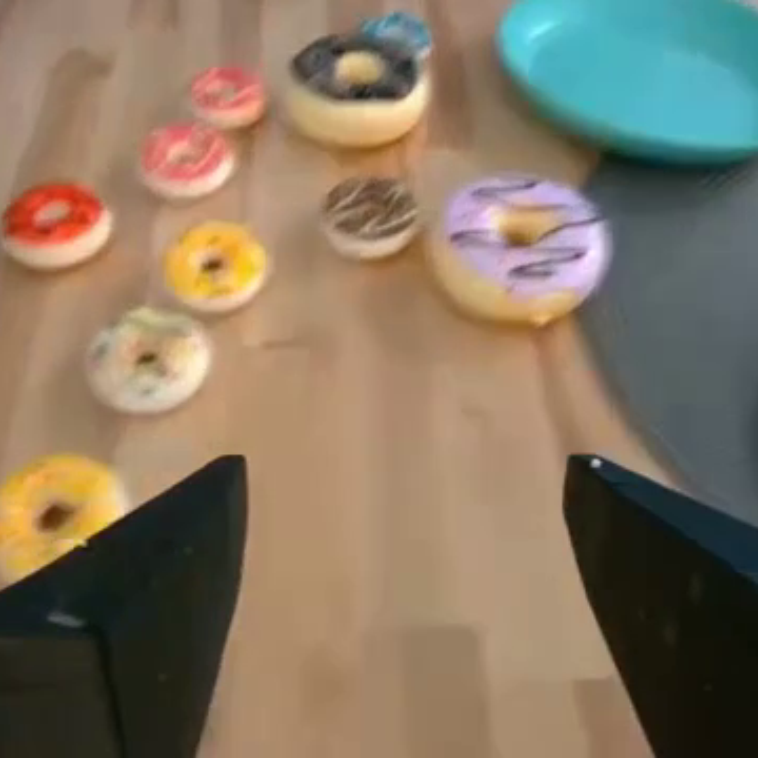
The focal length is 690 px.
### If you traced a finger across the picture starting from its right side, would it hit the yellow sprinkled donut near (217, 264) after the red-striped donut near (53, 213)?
No.

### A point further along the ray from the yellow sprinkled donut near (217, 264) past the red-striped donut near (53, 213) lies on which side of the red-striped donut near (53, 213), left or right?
Left.

